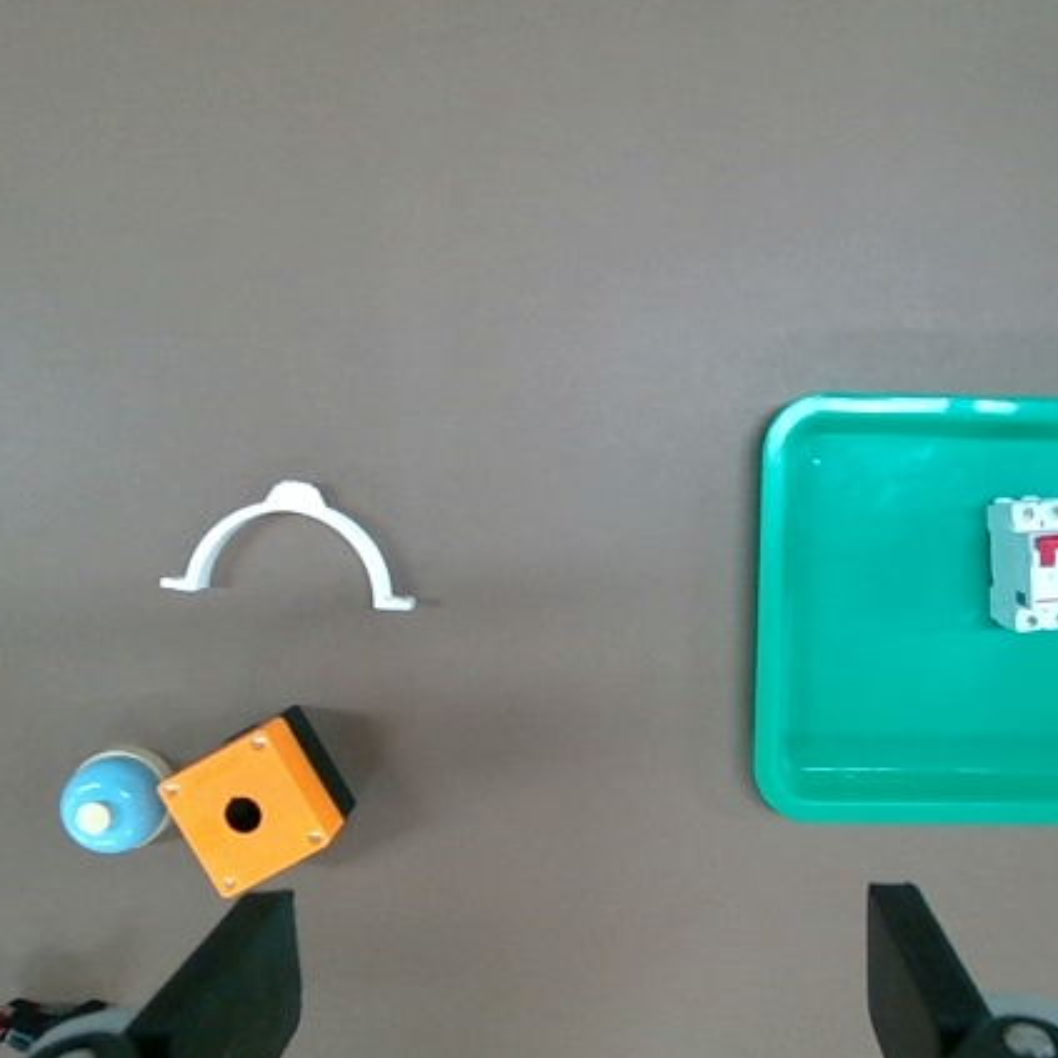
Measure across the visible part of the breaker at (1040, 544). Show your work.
Actual span ~ 7.6 cm
Edges: (1038, 498), (1045, 628)
Span in the image = sqrt((1045 - 1038)**2 + (628 - 498)**2) = 130 px
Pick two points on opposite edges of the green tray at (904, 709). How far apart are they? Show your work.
Actual span ~ 26.2 cm
Edges: (1025, 822), (1032, 399)
Span in the image = sqrt((1032 - 1025)**2 + (822 - 399)**2) = 423 px
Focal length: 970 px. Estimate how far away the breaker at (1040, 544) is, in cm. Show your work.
Distance from the camera = focal length * actual span / span in the image = 970 * 7.6 / 130 = 56.7 cm
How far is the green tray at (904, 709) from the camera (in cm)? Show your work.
Distance from the camera = focal length * actual span / span in the image = 970 * 26.2 / 423 = 60.1 cm
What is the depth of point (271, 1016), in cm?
13.9
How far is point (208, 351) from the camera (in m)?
0.59
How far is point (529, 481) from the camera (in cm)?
60.2
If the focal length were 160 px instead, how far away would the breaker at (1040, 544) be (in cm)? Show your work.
Distance from the camera = focal length * actual span / span in the image = 160 * 7.6 / 130 = 9.4 cm
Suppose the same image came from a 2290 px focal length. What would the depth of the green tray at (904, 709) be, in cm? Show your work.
Distance from the camera = focal length * actual span / span in the image = 2290 * 26.2 / 423 = 141.8 cm
